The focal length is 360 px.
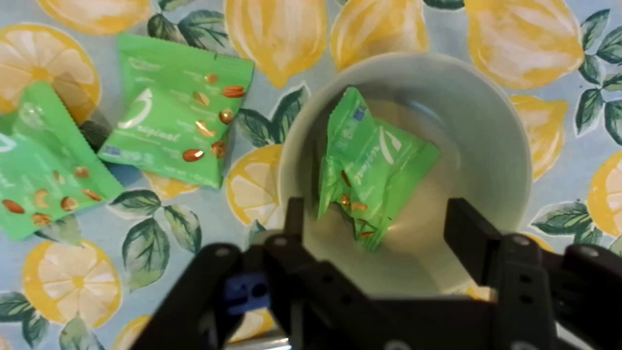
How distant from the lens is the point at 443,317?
0.293 ft

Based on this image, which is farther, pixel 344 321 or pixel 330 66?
pixel 330 66

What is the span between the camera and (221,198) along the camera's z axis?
0.878ft

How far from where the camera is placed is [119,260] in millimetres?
275

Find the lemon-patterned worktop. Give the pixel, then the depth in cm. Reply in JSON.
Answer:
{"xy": [559, 184], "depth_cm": 27.2}

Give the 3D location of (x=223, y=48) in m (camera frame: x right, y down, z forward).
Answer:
(-0.061, -0.087, 0.245)

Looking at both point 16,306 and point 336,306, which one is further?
point 16,306

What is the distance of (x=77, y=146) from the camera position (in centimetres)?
23.7

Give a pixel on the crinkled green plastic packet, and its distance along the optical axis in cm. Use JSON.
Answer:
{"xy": [371, 165], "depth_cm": 23.5}

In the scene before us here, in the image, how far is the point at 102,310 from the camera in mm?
283

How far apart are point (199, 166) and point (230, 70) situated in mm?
69

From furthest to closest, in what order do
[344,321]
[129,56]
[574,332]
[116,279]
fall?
[116,279] → [129,56] → [574,332] → [344,321]

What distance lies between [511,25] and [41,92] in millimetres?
318

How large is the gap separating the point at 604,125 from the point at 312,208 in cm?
22.4

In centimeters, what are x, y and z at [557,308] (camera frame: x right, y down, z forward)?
(7.9, 4.3, 11.6)

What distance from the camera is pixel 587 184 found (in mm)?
273

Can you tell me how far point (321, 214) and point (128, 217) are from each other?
14.7cm

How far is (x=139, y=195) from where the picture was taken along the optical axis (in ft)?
0.871

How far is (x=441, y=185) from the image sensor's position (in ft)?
0.843
